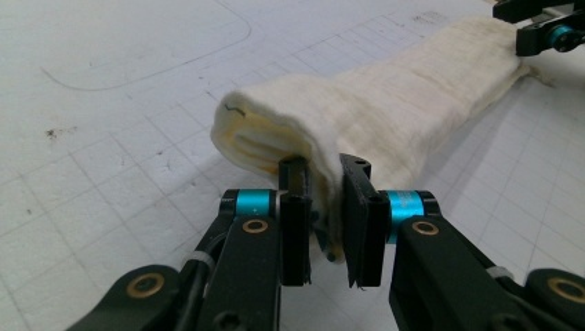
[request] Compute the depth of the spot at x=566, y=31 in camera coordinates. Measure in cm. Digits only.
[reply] 22.2
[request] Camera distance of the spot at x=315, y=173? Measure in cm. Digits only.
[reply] 9.7
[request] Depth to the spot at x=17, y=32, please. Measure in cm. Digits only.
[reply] 18.6
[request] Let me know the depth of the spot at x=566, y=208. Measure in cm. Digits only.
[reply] 17.5
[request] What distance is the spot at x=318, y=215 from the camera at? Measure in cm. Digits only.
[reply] 9.6
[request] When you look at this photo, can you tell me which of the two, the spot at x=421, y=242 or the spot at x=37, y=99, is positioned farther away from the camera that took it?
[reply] spot at x=37, y=99
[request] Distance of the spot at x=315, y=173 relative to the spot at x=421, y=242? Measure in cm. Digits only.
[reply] 4.1
